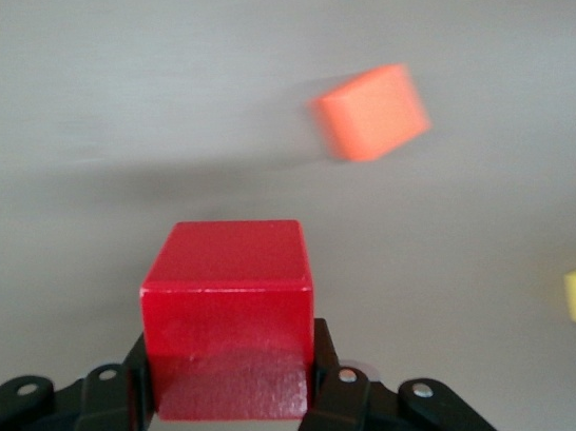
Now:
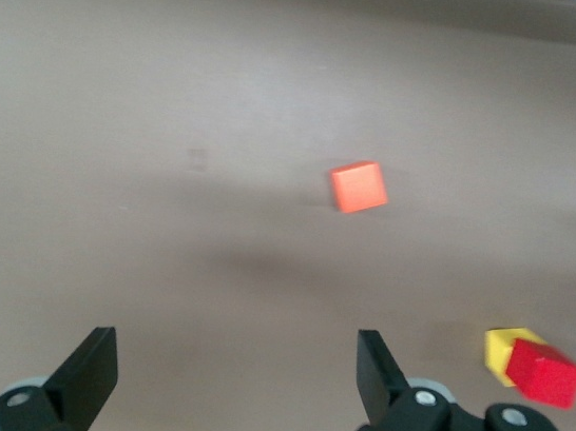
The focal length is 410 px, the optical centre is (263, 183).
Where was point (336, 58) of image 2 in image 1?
out of view
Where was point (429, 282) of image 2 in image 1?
[487, 233]
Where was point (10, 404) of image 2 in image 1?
on the gripper
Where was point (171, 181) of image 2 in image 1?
[42, 189]
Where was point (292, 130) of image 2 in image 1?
[234, 46]
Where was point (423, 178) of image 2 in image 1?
[450, 81]
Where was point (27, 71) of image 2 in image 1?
out of view
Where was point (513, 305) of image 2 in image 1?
out of view
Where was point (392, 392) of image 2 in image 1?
on the gripper
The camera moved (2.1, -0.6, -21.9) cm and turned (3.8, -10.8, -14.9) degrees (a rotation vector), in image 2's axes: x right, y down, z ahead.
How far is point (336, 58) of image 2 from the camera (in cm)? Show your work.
Match in image 1: out of view, so can't triangulate
Depth by eye ≈ 50.4 cm
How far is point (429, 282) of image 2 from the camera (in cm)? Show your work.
Match in image 1: (487, 233)
Lens distortion: small
Corrected for the turn = (487, 233) rotated by (-3.8, 10.8, 14.9) degrees = (576, 345)
Parallax in x = 576 - 429 = 147 px
Pixels from centre = 576 - 263 = 313 px
Depth = (focal length * move right - pixels from centre * move ahead) / parallax = (410 * 2.1 - 313 * (-21.9)) / 147 = (861 - (-6854.7)) / 147 = 7715.7 / 147 = 52.5 cm
